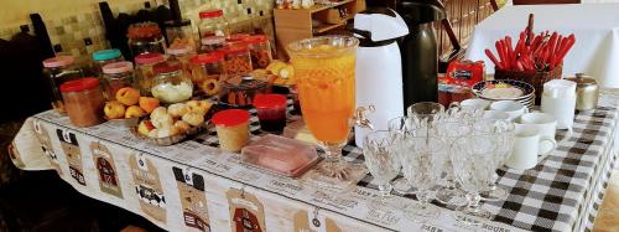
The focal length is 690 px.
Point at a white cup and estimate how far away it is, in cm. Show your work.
Location: (526, 148)
Edges: (515, 168), (536, 128)
Apparent span = √((536 − 515)² + (168 − 128)²) = 45 px
Actual span ≈ 9.4 cm
Distance from the camera = focal length × actual span / apparent span = 690 × 9.4 / 45 = 144.1 cm
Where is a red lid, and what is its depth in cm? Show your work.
Location: (79, 84)
Edges: (61, 88), (98, 81)
Apparent span = √((98 − 61)² + (88 − 81)²) = 38 px
Actual span ≈ 10.6 cm
Distance from the camera = focal length × actual span / apparent span = 690 × 10.6 / 38 = 192.5 cm
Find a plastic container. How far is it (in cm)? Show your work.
Location: (280, 155)
Edges: (242, 151), (318, 160)
Apparent span = √((318 − 242)² + (160 − 151)²) = 77 px
Actual span ≈ 17.7 cm
Distance from the camera = focal length × actual span / apparent span = 690 × 17.7 / 77 = 158.6 cm
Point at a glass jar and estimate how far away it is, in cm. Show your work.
Location: (60, 76)
Edges: (56, 109), (63, 56)
Apparent span = √((63 − 56)² + (109 − 56)²) = 53 px
Actual span ≈ 16.3 cm
Distance from the camera = focal length × actual span / apparent span = 690 × 16.3 / 53 = 212.2 cm
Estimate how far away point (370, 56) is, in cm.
152.7
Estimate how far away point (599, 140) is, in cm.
155.7
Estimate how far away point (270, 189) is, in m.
1.486
